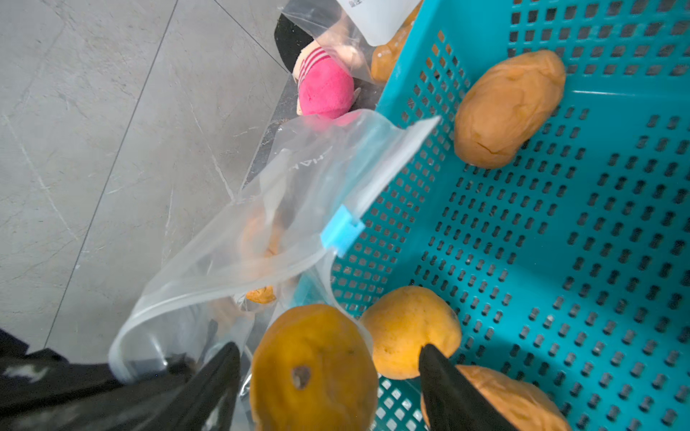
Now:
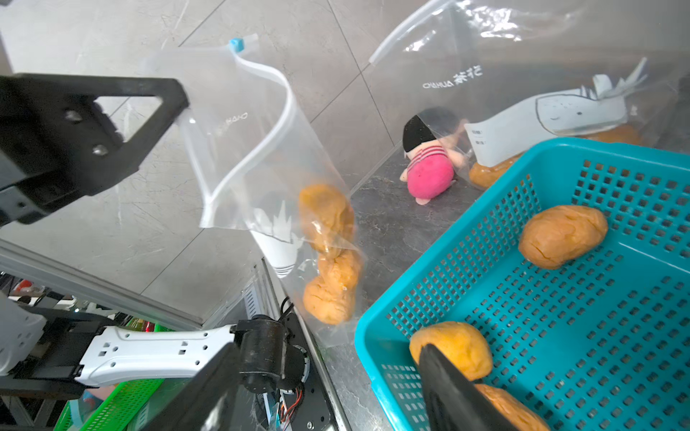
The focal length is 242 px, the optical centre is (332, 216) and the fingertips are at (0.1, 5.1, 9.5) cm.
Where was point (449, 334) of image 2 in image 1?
[395, 318]
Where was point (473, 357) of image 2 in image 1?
[434, 338]
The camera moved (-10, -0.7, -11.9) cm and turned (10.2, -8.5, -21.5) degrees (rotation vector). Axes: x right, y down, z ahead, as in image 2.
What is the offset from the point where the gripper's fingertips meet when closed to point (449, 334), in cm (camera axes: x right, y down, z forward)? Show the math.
Match in image 1: (395, 318)
Lens distortion: small
Without the rotation = (395, 318) rotated by (-10.2, 8.5, 21.5) degrees = (386, 405)
Disparity in y = 405 − 334 = 71 px
Pixels from centre = 405 − 216 = 189 px
Depth = (focal length × move down − pixels from centre × move ahead) / disparity = (242 × (-0.7) − 189 × (-11.9)) / 71 = (-169.4 − (-2249.1)) / 71 = 2079.7 / 71 = 29.3 cm
Right of the camera ≈ 14.2 cm
Down from the camera ≈ 13.4 cm
From the fingertips = (right, down, depth) − fingertips = (14.2, 13.4, 29.3) − (0.1, 5.1, 9.5) = (14.1, 8.3, 19.8) cm
Is that point where the fingertips would close? no
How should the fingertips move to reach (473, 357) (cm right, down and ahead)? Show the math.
Match in image 1: (434, 338)
Lens distortion: small
Without the rotation = (434, 338) rotated by (-10.2, 8.5, 21.5) degrees = (422, 453)
Disparity in y = 453 − 357 = 96 px
Pixels from centre = 453 − 216 = 237 px
Depth = (focal length × move down − pixels from centre × move ahead) / disparity = (242 × (-0.7) − 237 × (-11.9)) / 96 = (-169.4 − (-2820.3)) / 96 = 2650.9 / 96 = 27.6 cm
Right of the camera ≈ 16.2 cm
Down from the camera ≈ 15.1 cm
From the fingertips = (right, down, depth) − fingertips = (16.2, 15.1, 27.6) − (0.1, 5.1, 9.5) = (16.1, 10.0, 18.1) cm
Is that point where the fingertips would close? no
